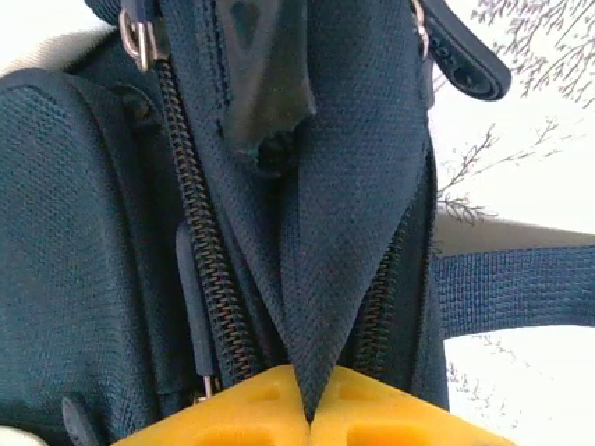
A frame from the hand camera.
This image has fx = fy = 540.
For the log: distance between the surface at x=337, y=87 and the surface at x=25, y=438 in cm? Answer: about 15.2 cm
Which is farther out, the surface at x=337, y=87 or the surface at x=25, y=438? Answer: the surface at x=25, y=438
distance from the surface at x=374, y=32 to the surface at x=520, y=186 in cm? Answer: about 9.4 cm
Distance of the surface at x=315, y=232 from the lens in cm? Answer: about 7.9 cm
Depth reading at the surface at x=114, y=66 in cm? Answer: about 13.2 cm
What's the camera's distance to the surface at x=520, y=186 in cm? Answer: about 15.6 cm
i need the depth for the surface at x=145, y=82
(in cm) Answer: about 12.7 cm
